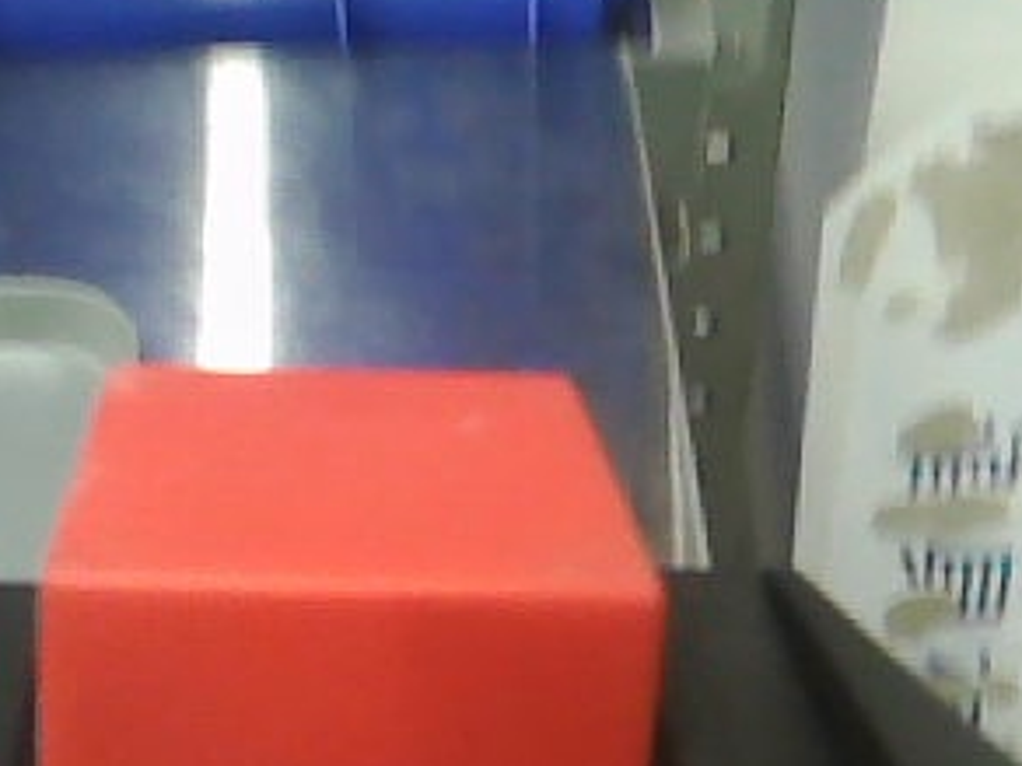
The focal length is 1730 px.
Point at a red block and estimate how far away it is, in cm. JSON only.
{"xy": [355, 599], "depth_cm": 8.5}
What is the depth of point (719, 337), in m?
0.79
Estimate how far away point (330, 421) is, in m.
0.11
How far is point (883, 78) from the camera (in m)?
0.79
